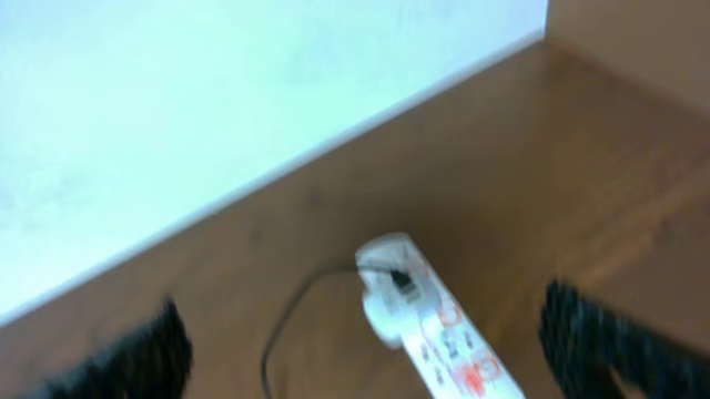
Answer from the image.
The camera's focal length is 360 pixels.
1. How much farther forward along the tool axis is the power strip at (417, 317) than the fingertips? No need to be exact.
The power strip at (417, 317): 18 cm.
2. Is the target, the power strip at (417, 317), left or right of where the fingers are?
I'd say right.
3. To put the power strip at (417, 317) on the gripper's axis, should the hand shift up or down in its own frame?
It's down in the gripper's frame.
